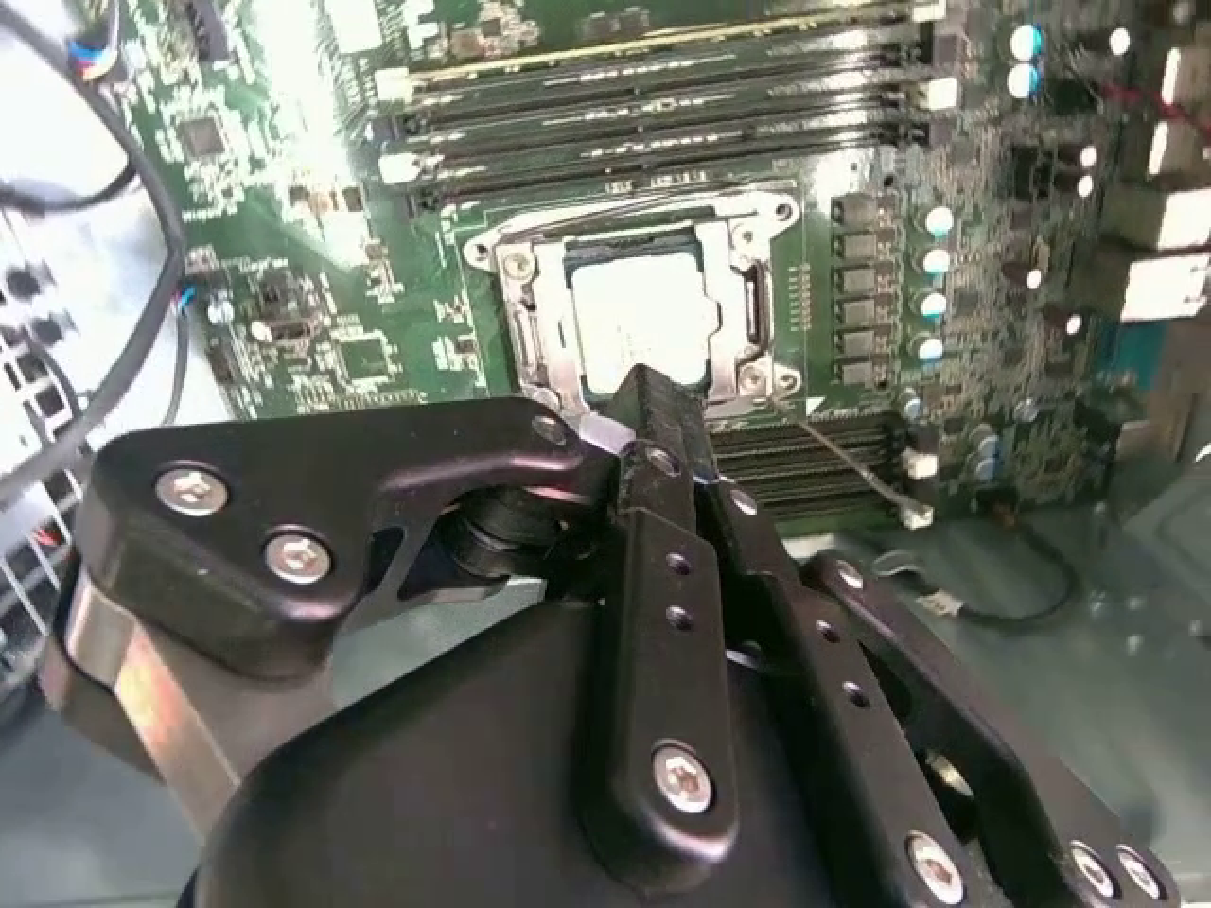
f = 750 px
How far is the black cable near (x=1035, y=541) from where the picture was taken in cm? 26.2
